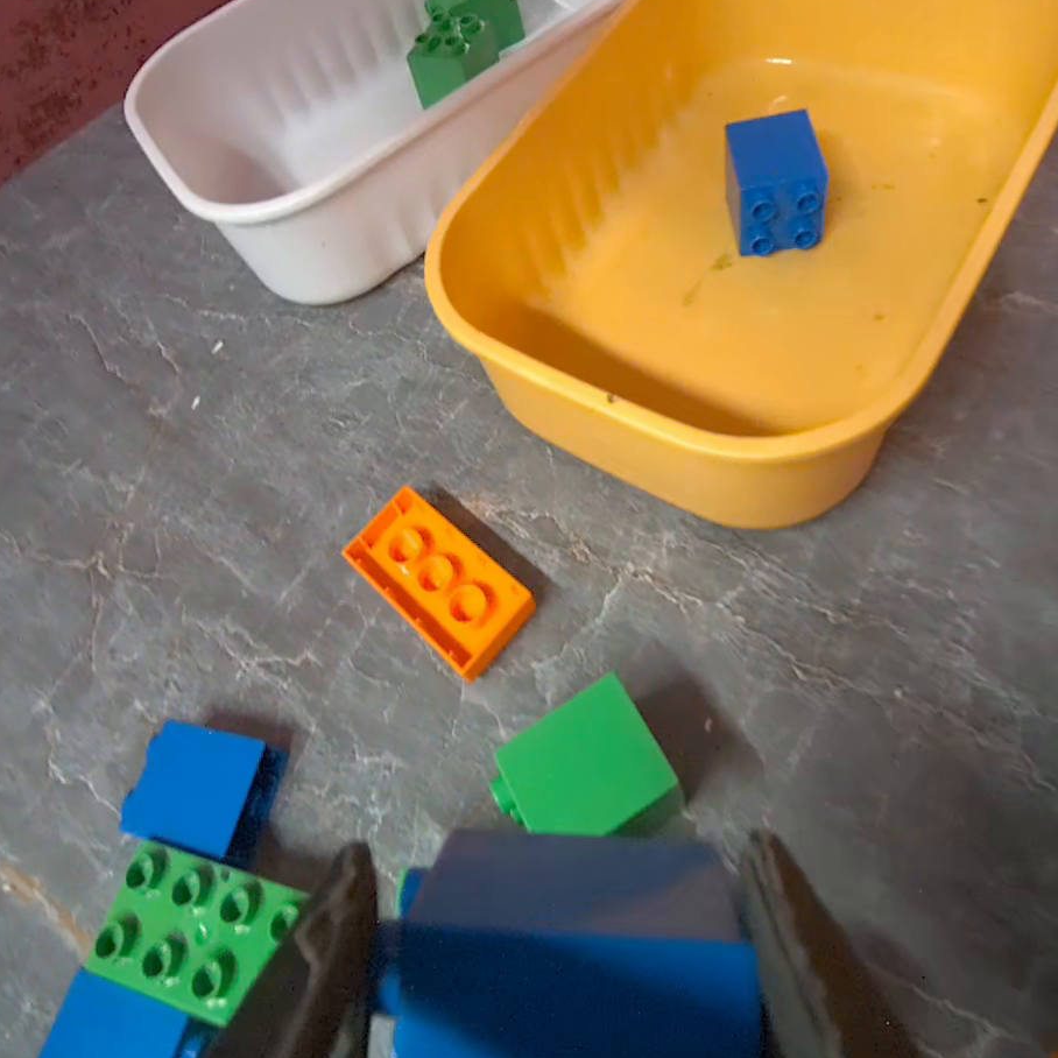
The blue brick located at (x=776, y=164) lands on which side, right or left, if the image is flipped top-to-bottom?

right

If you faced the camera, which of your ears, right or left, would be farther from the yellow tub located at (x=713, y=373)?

right

